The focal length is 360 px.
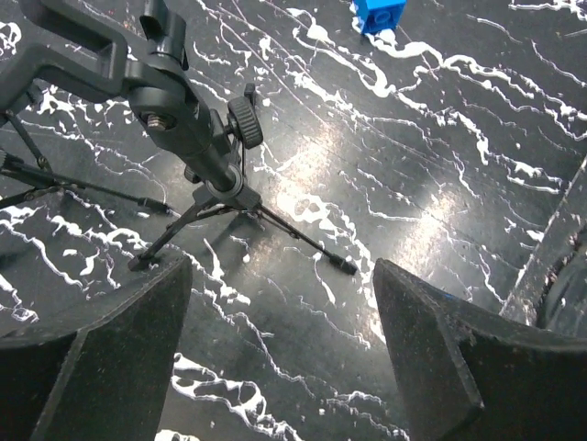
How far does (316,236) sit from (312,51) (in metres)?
0.166

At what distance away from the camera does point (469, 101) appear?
0.310m

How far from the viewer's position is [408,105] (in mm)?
311

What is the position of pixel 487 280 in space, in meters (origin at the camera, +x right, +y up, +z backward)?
(0.163, -0.046, -0.289)

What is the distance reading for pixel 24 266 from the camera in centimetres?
30.0

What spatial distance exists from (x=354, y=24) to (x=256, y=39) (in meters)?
0.090

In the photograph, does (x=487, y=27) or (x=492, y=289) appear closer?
(x=492, y=289)

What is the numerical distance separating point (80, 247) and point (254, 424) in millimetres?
203

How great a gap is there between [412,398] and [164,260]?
9.27 inches

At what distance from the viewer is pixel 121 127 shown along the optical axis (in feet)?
1.033

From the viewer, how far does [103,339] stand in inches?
3.17

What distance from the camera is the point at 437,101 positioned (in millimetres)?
310

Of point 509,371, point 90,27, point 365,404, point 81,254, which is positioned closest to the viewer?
point 509,371

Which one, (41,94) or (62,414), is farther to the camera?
(41,94)

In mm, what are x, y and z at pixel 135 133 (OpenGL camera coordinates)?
(-133, 79, -314)

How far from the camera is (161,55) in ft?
0.364

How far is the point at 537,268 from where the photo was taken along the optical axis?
293 millimetres
